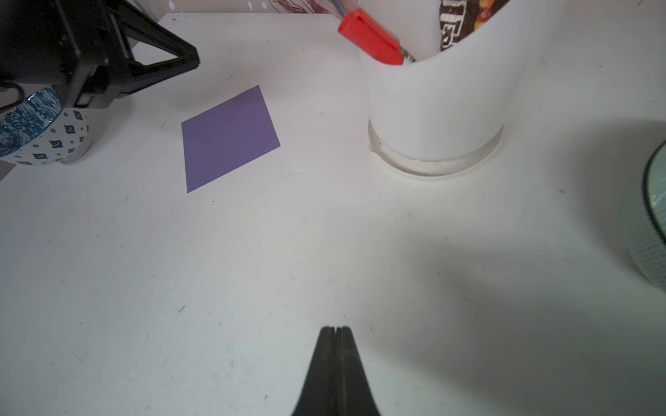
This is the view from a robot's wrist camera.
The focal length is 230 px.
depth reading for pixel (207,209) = 9.9 in
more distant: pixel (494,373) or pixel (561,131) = pixel (561,131)
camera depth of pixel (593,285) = 6.2 in
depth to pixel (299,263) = 8.1 in
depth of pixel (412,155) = 7.4 in
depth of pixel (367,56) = 5.5 in
